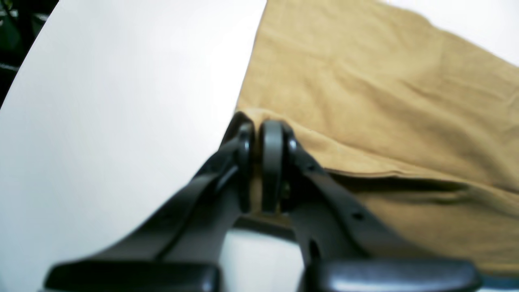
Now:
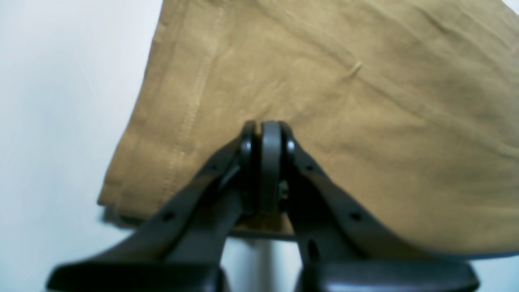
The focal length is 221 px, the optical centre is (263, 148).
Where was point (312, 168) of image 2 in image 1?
on the gripper
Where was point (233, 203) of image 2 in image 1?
on the gripper
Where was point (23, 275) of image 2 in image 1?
out of view
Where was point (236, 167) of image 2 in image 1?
on the gripper
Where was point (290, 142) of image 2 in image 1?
on the gripper
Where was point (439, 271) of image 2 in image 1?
on the gripper
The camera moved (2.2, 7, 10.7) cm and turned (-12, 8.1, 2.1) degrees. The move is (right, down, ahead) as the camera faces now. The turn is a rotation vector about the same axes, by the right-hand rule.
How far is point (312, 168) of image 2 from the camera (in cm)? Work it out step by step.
Match in image 1: it moves with the camera, so can't triangulate
Estimated depth ≈ 8.8 cm
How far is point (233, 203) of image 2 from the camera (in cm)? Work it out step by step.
Match in image 1: it moves with the camera, so can't triangulate
Estimated depth ≈ 9.4 cm
